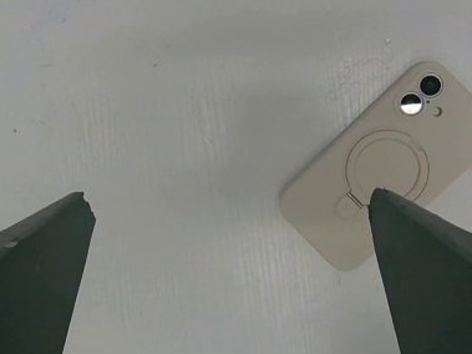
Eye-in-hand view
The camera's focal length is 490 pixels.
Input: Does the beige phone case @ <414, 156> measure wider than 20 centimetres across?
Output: no
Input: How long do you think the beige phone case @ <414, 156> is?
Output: approximately 15.0 centimetres
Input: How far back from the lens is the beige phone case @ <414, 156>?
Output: approximately 33.2 centimetres
